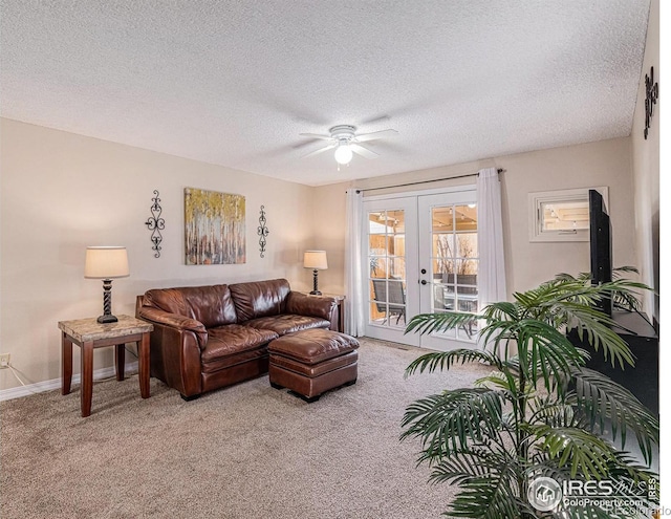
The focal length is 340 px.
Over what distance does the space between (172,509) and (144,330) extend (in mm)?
1672

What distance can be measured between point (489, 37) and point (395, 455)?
8.39ft

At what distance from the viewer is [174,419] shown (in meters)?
2.70

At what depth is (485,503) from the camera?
0.95m

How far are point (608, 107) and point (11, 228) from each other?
5.19 metres

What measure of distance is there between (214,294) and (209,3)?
10.2 feet

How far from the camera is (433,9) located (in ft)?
5.44

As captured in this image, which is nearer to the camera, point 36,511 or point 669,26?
point 669,26

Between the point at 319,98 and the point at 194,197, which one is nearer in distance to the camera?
the point at 319,98

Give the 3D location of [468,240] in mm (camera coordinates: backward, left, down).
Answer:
(-4434, -1721, -245)

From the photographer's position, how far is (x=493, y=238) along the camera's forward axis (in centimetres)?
406

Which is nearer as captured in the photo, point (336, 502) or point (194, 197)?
point (336, 502)

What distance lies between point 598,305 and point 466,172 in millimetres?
2952

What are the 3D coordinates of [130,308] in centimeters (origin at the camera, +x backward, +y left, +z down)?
(-375, 225, 54)

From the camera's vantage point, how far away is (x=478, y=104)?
2.69 meters

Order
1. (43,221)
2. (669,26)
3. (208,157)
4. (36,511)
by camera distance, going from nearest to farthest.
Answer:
(669,26) < (36,511) < (43,221) < (208,157)

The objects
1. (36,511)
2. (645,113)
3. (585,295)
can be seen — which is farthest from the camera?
(645,113)

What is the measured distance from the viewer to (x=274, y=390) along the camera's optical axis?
129 inches

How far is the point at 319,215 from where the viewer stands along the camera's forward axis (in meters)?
5.96

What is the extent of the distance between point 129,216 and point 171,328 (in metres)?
1.49

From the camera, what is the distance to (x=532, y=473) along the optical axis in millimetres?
961

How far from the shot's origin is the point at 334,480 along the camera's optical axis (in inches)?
77.9

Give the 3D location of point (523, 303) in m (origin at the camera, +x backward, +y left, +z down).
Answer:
(-1.11, -0.61, 0.14)
